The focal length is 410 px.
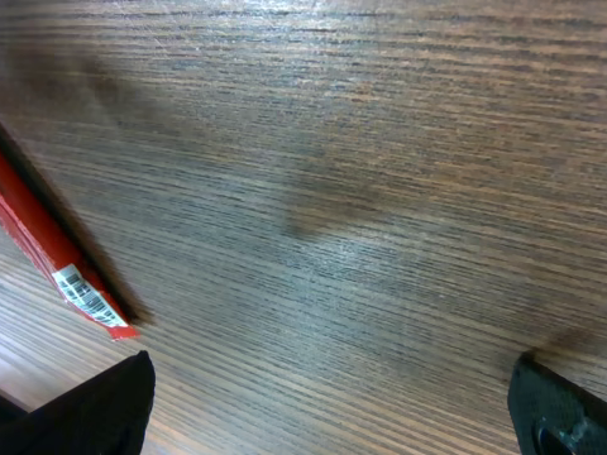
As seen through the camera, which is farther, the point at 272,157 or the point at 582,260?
the point at 272,157

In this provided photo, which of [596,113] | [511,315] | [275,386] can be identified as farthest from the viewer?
[275,386]

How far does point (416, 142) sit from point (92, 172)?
0.355 ft

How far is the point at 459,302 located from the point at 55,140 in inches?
5.28

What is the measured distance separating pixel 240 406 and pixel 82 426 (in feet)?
0.365

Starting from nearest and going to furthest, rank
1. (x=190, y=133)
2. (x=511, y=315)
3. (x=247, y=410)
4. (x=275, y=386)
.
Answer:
(x=511, y=315) < (x=190, y=133) < (x=275, y=386) < (x=247, y=410)

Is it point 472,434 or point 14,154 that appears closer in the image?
point 472,434

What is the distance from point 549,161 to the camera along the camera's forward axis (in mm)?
67

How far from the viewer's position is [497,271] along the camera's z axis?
3.23 inches

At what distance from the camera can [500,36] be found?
6.1 cm

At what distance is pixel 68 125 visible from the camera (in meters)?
0.131

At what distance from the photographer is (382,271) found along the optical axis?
98 millimetres

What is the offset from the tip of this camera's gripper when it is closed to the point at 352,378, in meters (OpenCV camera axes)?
(0.008, 0.012, 0.031)

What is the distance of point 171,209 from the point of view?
0.127 m

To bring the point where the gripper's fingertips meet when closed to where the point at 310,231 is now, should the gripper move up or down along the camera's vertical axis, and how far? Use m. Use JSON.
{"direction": "up", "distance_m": 0.033}

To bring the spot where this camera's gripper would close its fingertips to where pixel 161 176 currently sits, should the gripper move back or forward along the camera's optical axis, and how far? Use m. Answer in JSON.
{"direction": "forward", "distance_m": 0.026}

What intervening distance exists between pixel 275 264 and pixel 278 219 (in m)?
0.016

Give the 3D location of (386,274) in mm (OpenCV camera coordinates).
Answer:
(20, 11, 98)

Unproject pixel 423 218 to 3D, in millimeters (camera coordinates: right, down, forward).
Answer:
(25, -2, 85)

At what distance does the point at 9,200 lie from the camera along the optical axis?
15.6 cm

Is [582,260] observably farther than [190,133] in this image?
No

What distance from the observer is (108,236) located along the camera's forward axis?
0.508 feet

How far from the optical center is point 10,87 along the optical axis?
0.136m

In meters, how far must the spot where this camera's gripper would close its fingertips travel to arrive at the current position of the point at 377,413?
0.045

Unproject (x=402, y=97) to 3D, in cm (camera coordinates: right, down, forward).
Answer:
(1.8, -2.4, 7.4)

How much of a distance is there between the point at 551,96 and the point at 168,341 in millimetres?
163
